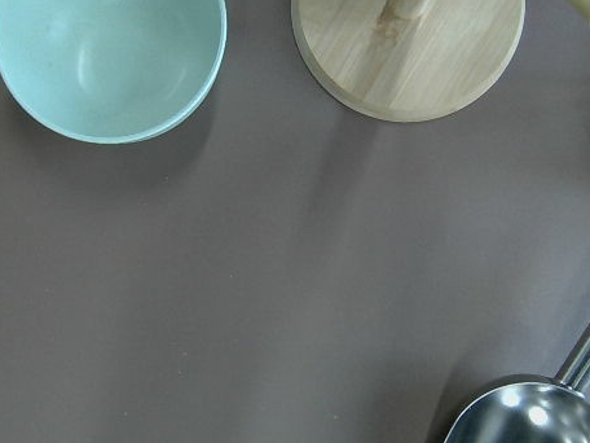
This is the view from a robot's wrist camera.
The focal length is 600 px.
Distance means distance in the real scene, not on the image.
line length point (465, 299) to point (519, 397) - 2.7 in
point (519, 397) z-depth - 13.5 in
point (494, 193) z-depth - 15.5 in
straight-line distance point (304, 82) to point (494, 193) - 5.7 in
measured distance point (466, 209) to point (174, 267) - 7.7 in
